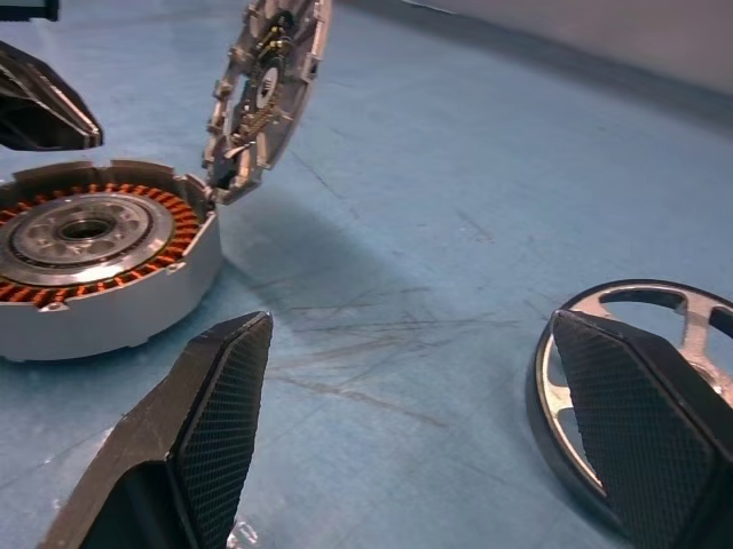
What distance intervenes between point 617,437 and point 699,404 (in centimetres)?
1.8

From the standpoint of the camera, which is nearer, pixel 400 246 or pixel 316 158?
pixel 400 246

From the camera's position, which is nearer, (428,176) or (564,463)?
(564,463)

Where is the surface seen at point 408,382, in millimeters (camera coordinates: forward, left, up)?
(164, -17, -39)

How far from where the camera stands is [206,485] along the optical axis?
2.60 inches

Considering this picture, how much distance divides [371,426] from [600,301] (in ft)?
0.349

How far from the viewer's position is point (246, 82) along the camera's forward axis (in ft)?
0.629

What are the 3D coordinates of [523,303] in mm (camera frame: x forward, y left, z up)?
(200, -73, -13)

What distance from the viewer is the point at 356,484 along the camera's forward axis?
0.441ft

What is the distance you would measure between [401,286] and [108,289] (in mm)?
115

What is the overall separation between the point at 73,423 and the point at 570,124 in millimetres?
396

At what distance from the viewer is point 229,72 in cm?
19.8

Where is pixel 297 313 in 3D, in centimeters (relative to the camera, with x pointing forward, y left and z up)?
(18.4, 2.6, -1.6)

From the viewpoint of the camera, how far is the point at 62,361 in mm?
156

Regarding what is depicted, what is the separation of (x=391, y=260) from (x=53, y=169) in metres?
0.150

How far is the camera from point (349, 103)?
36.3cm

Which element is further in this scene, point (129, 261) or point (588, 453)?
point (129, 261)

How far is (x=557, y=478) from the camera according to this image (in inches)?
5.54

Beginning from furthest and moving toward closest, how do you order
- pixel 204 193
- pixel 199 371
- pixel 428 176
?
pixel 428 176
pixel 204 193
pixel 199 371

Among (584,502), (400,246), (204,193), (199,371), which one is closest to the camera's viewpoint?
(199,371)

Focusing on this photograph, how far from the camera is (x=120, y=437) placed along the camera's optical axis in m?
0.061

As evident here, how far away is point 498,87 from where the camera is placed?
0.432 meters

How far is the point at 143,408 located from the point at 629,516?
0.262ft
